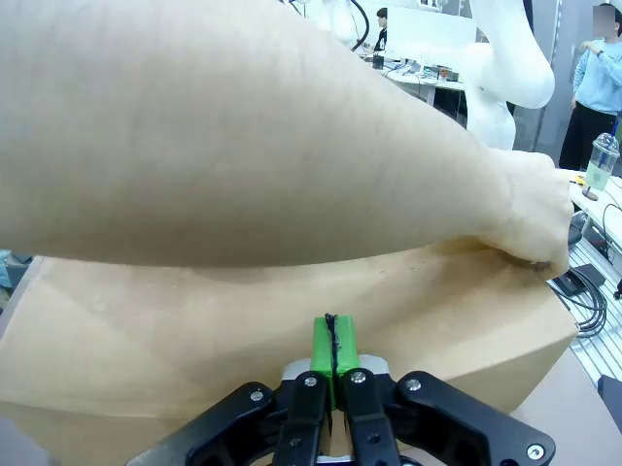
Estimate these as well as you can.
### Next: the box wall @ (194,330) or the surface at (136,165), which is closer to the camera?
The surface at (136,165).

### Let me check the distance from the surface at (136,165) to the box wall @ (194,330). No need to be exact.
Approx. 11 cm.

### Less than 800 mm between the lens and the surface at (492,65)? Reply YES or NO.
YES.

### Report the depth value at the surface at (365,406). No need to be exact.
Approx. 9 cm.

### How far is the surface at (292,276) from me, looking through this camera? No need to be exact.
Approx. 21 cm.

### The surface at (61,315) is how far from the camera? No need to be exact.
Approx. 17 cm.

